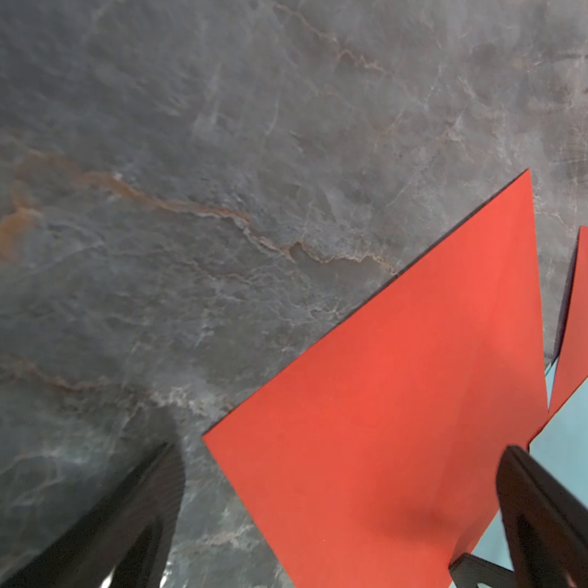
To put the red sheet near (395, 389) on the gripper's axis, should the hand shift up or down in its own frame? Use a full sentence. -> In the tool frame, pointing straight at the red sheet near (395, 389) requires the gripper to move down.
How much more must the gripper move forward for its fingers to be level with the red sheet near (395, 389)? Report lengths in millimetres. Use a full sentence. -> Ignoring sideways offset, the red sheet near (395, 389) is ahead of the fingertips along the gripper's pointing direction by 50 millimeters.
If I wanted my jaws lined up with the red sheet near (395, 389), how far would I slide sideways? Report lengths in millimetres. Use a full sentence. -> The TCP must translate sideways to align with the red sheet near (395, 389), by 26 millimeters to the right.
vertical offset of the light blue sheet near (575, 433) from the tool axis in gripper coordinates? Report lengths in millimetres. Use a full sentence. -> The TCP, moving up or down in the tool frame to center on the light blue sheet near (575, 433), needs to go 178 millimeters down.
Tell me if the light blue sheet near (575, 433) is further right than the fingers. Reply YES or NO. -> YES
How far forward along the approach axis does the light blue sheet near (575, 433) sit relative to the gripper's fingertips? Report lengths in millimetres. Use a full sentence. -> Moving straight along its axis, the tool tip reaches the level of the light blue sheet near (575, 433) after 154 millimeters.
